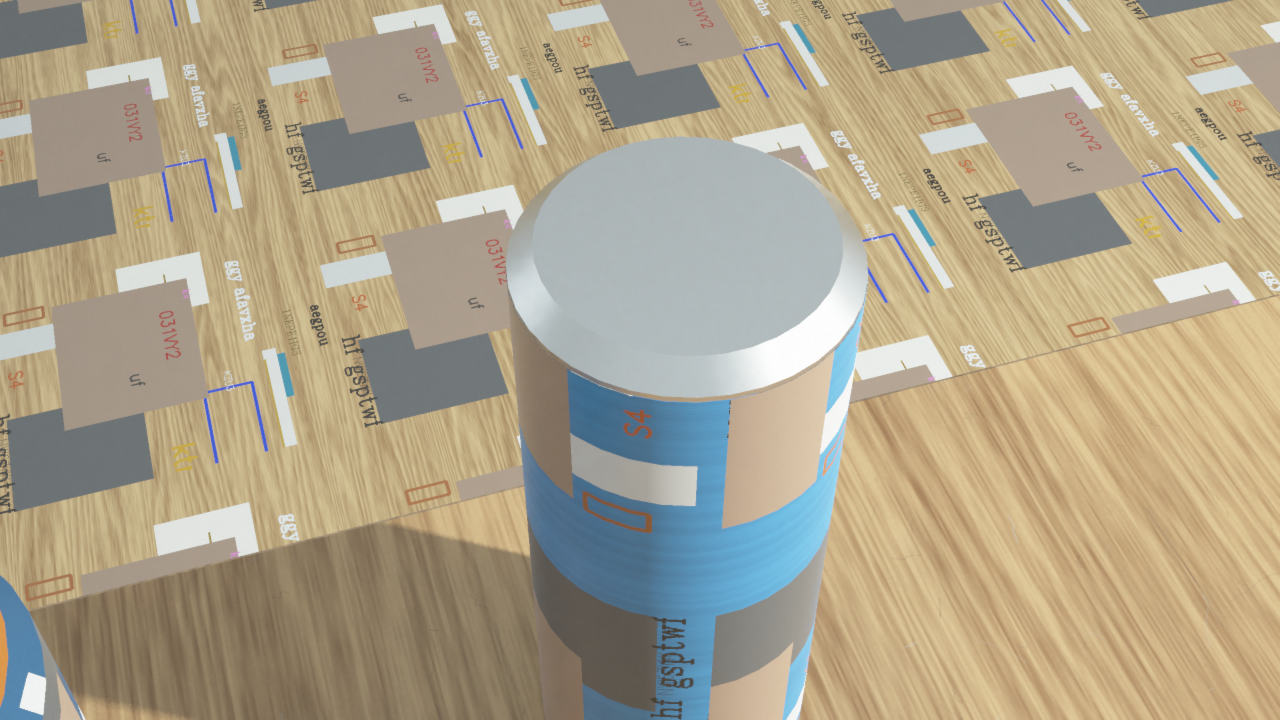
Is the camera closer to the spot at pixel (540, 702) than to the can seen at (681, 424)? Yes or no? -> No.
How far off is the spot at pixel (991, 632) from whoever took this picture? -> 34.5 cm.
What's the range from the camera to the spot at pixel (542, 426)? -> 24.0 cm.
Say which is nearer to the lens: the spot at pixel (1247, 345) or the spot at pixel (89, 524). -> The spot at pixel (1247, 345).
